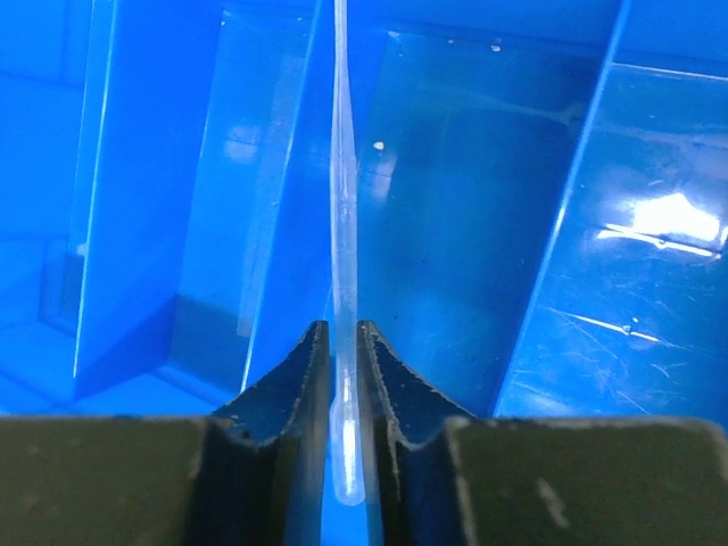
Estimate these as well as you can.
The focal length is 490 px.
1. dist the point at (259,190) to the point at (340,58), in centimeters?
Close to 8.4 cm.
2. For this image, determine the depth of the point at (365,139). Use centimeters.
20.5 cm or so.
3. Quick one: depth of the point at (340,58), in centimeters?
Maybe 16.0 cm.
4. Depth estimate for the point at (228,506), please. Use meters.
Around 0.043 m.
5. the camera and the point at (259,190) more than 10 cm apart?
Yep.
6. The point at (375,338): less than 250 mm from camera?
Yep.
